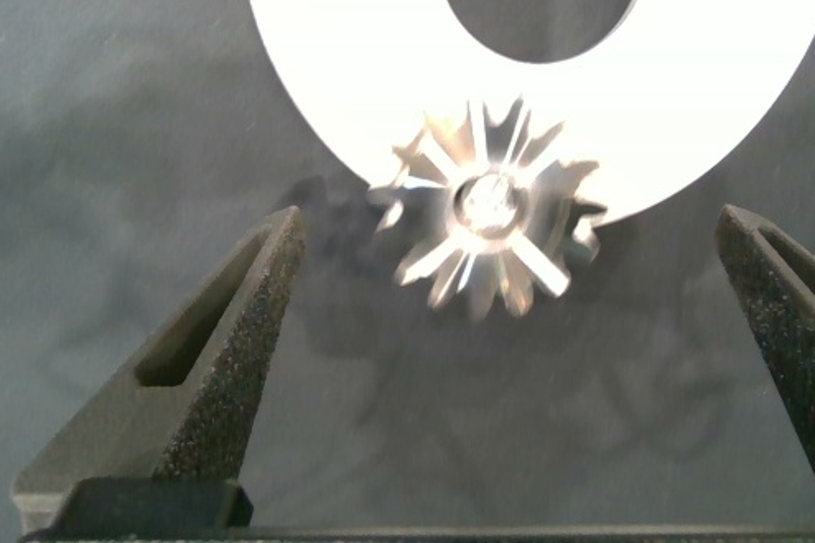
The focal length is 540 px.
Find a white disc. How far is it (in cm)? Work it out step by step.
Location: (662, 96)
Endpoints: (285, 86), (784, 86)
Size in the image = 784 − 285 = 499 px
True size ≈ 12.3 cm
Distance = focal length × true size / size in the image = 540 × 12.3 / 499 = 13.3 cm
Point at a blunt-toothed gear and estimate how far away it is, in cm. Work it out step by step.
Location: (483, 186)
Endpoints: (465, 117), (521, 315)
Size in the image = √((521 − 465)² + (315 − 117)²) = 206 px
True size ≈ 4.2 cm
Distance = focal length × true size / size in the image = 540 × 4.2 / 206 = 11.0 cm
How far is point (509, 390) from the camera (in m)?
0.177
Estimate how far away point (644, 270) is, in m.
0.160
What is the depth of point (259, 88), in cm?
14.3
